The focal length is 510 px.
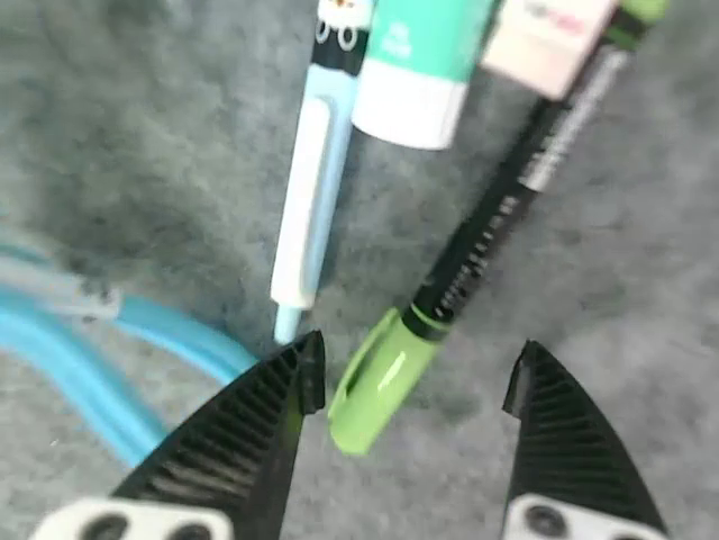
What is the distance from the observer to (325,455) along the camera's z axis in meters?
0.149

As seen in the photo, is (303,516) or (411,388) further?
(303,516)

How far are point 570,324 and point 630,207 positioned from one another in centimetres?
3.2

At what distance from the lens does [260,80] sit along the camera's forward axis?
10.5 centimetres

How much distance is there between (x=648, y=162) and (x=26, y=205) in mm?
140

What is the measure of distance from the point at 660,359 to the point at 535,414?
0.168 feet

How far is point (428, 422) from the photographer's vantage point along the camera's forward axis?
14.2 cm

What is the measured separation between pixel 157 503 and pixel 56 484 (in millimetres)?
109

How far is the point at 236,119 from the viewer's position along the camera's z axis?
108 millimetres

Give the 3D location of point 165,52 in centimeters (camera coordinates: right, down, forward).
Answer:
(-4.2, -4.4, 10.3)

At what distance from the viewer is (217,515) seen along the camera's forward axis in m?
0.073

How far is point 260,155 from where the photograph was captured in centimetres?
11.1

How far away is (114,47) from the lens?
4.07 inches

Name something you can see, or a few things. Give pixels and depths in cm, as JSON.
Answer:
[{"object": "pink eraser", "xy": [551, 38], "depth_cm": 8.9}, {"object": "green-and-white glue stick", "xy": [421, 68], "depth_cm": 8.8}, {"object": "green cap", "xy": [384, 383], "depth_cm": 12.3}, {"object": "light blue pen", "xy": [310, 215], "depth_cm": 10.8}]

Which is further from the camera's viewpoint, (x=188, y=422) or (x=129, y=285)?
(x=129, y=285)

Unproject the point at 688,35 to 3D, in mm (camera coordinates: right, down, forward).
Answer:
(62, -46, 99)

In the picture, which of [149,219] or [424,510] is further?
[424,510]

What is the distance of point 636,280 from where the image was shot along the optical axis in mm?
121
